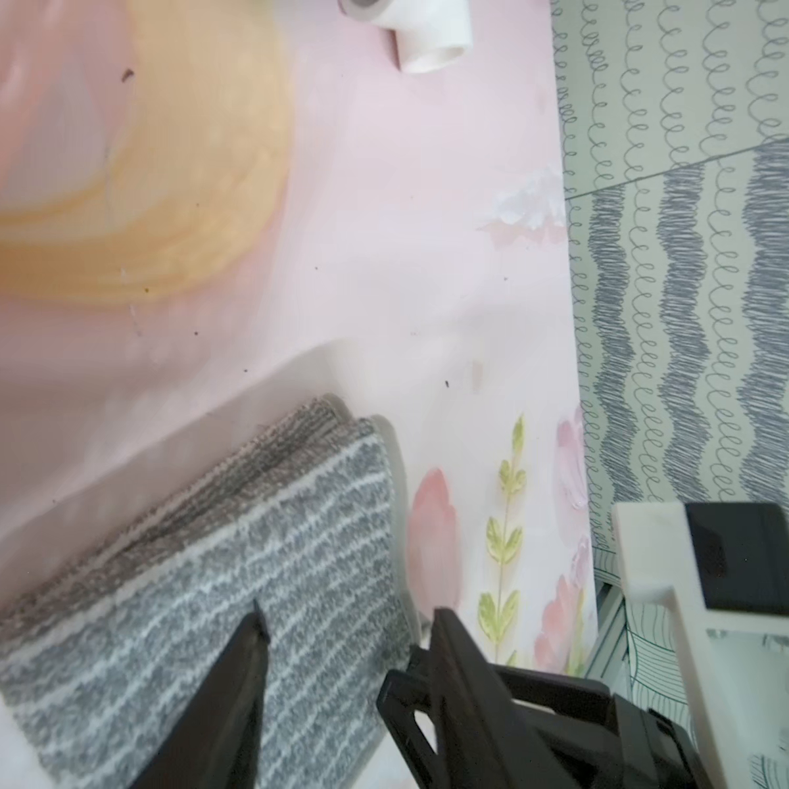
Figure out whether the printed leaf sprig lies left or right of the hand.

Right

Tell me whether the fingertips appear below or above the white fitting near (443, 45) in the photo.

Below

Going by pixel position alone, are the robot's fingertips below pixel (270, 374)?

Yes

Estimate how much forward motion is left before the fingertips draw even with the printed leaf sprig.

15.8 cm

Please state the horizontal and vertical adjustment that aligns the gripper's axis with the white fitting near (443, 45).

4.1 cm right, 12.6 cm up

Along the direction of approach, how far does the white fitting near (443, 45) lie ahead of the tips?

17.5 cm

